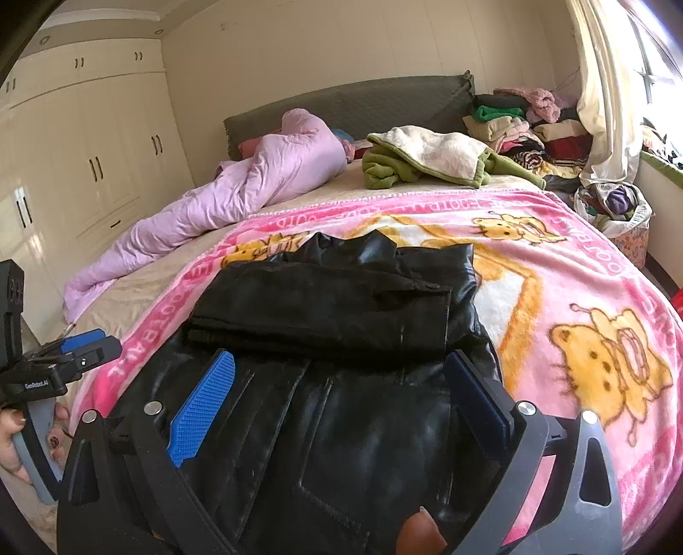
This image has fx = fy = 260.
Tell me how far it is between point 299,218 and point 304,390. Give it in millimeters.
~562 mm.

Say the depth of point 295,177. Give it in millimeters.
~1008 mm.

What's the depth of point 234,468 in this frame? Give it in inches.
~7.2 in.

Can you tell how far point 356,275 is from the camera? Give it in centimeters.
~37.9 cm.

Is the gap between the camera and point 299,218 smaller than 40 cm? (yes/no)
No.

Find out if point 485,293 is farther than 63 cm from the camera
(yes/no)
No.

